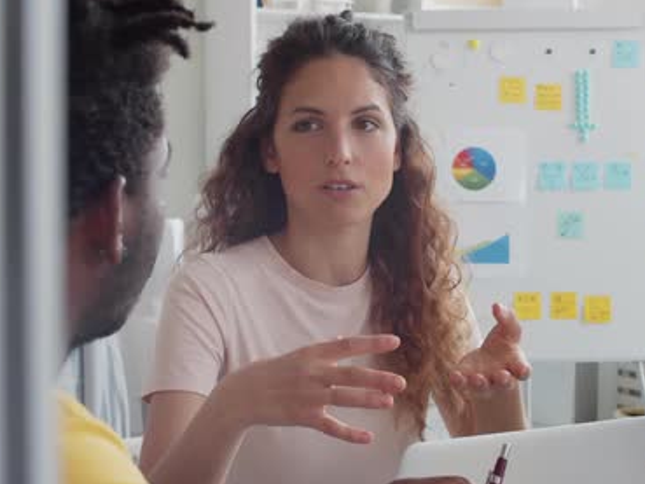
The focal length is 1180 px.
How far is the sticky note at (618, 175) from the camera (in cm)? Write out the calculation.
Edges: (617, 161), (617, 190)
Real span ≈ 8.0 cm
Span in pixels = 190 - 161 = 29 px
Depth = focal length × real span / span in pixels = 1180 × 8.0 / 29 = 325.5 cm
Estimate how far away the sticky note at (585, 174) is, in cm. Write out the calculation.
Edges: (585, 162), (585, 191)
Real span ≈ 7.9 cm
Span in pixels = 191 - 162 = 29 px
Depth = focal length × real span / span in pixels = 1180 × 7.9 / 29 = 321.4 cm
